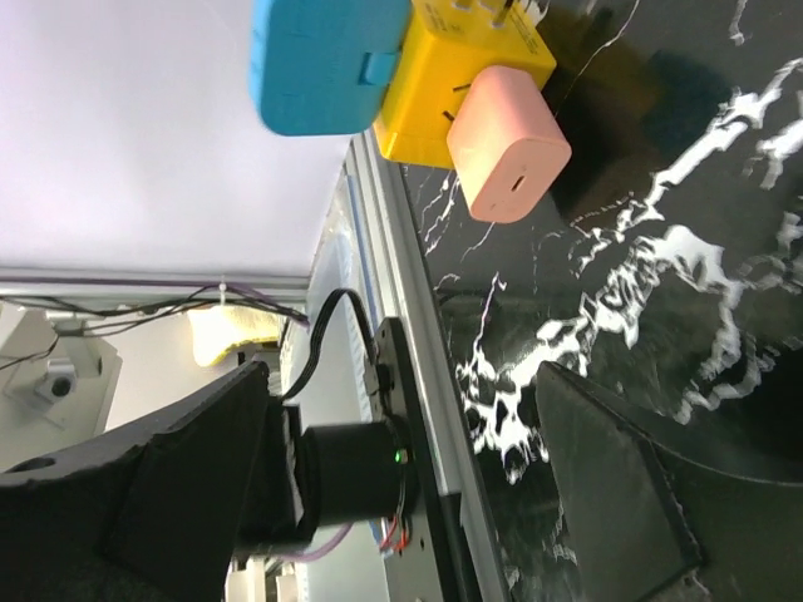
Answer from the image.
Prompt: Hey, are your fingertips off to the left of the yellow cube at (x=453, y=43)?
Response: Yes.

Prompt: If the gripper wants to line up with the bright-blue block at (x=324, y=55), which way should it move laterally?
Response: Left.

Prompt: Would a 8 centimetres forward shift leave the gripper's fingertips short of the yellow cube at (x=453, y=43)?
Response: Yes.

